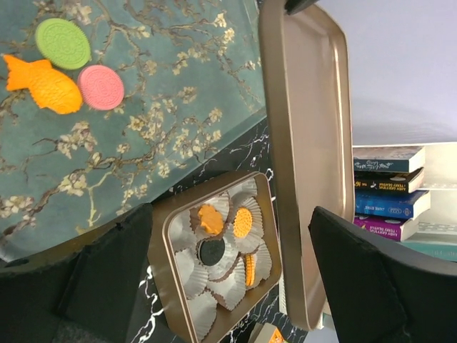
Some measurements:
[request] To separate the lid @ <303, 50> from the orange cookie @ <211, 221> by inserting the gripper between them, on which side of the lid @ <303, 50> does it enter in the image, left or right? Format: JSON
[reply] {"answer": "left"}
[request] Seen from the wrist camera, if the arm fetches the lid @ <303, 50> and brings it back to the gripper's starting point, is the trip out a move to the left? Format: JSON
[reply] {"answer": "no"}
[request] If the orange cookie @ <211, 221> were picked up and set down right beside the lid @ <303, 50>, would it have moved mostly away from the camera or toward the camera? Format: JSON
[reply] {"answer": "toward the camera"}
